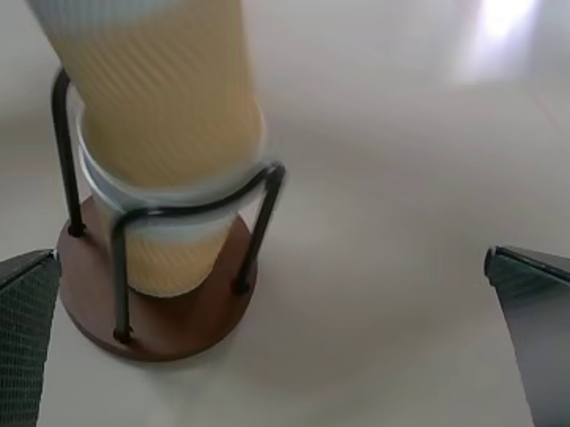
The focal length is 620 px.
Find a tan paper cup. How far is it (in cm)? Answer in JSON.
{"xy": [140, 22], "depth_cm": 17.0}
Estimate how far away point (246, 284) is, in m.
0.32
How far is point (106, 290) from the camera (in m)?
0.31
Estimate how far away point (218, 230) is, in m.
0.26
